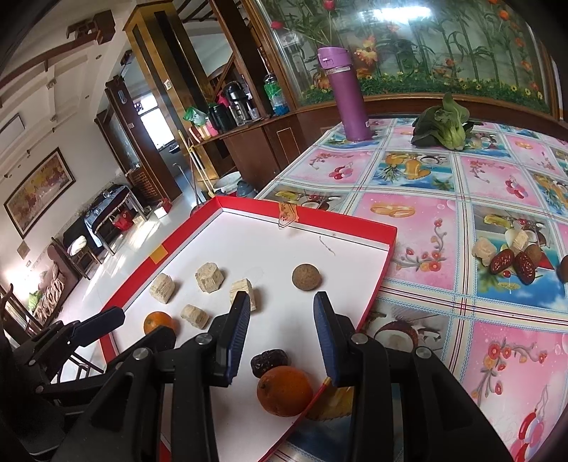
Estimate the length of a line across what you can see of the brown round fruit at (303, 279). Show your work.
Actual size ≈ 2.3 cm
Opposite edges: (296, 287), (316, 268)
Size in pixels = √((316 - 296)² + (287 - 268)²) = 28 px
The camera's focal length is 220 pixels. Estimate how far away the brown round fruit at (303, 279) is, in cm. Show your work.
Depth = focal length × actual size / size in pixels = 220 × 2.3 / 28 = 18.1 cm
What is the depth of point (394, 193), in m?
0.245
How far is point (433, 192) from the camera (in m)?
0.218
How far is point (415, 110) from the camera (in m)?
0.835
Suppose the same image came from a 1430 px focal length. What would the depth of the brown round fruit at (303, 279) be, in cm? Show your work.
Depth = focal length × actual size / size in pixels = 1430 × 2.3 / 28 = 117.5 cm
